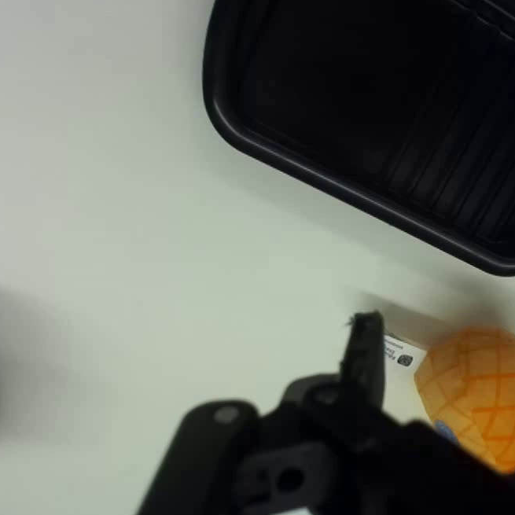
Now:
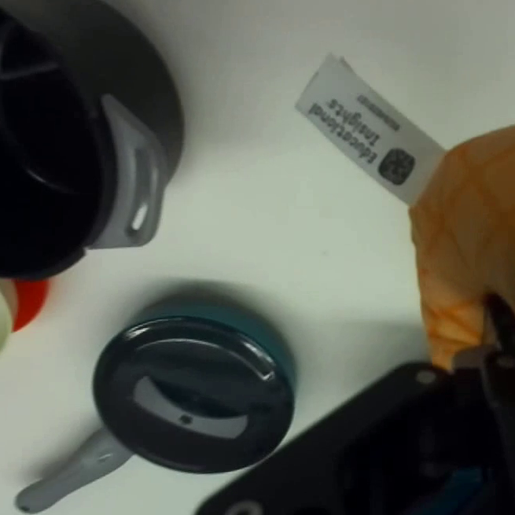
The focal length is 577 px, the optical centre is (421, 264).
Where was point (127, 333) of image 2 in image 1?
out of view
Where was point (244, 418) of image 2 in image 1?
out of view
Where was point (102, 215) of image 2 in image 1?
out of view
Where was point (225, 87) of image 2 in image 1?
[27, 400]
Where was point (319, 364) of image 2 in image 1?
out of view
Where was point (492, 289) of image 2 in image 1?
moved
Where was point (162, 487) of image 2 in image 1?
out of view
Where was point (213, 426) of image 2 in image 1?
out of view
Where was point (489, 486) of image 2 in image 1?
on the gripper
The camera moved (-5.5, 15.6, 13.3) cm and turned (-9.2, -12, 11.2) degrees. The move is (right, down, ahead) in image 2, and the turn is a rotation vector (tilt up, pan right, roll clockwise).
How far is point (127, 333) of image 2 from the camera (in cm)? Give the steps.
Match in image 1: out of view, so can't triangulate
Depth ~ 31.9 cm
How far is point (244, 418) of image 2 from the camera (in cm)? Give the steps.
Match in image 1: out of view, so can't triangulate
Depth ~ 34.2 cm
